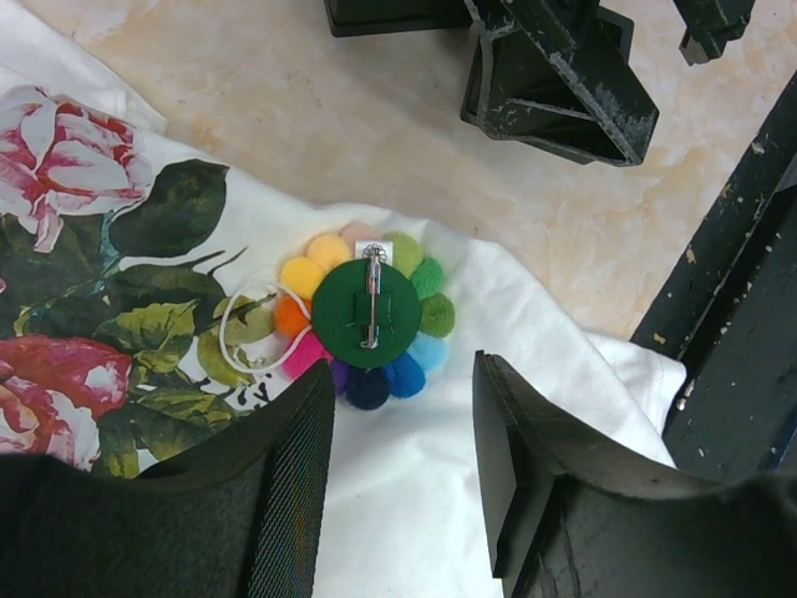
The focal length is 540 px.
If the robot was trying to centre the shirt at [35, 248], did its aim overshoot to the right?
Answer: yes
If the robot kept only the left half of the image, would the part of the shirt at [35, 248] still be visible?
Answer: yes
